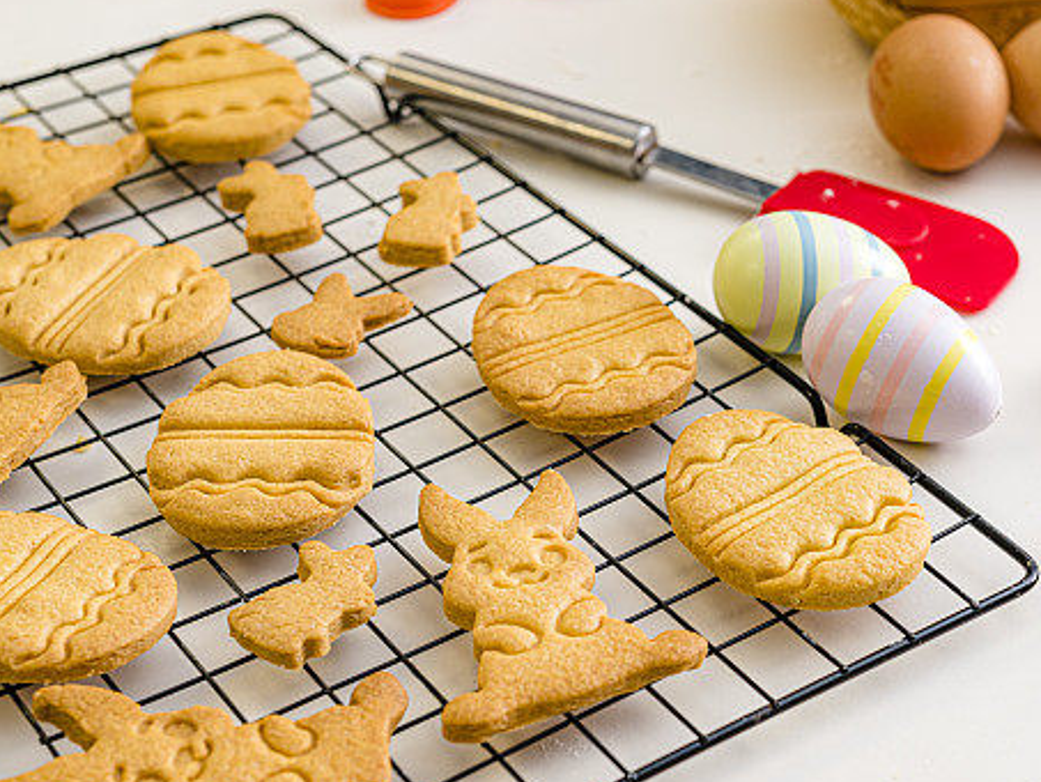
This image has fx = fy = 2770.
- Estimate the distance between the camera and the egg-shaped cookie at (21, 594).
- 26.3 in
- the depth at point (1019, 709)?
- 26.4 in
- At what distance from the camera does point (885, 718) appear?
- 26.3 in
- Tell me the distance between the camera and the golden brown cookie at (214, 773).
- 24.6 in
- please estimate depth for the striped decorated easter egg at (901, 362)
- 28.3 in
